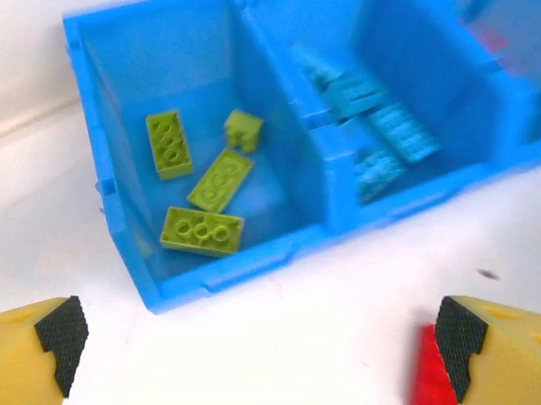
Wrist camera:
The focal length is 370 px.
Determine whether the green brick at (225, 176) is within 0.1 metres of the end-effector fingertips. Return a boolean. false
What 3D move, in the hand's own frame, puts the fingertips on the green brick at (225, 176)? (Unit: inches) left by 1.1 inches, down by 2.9 inches and forward by 9.4 inches
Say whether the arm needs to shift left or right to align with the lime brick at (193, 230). left
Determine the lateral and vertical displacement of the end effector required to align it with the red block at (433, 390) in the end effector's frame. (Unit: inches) right by 5.0 inches and down by 7.0 inches
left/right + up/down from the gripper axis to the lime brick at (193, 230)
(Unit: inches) left by 2.0 inches and down by 4.0 inches
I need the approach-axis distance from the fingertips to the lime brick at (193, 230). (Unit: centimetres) 19.2 centimetres
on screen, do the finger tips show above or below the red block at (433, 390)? above
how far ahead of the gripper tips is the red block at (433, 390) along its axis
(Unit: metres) 0.102 metres
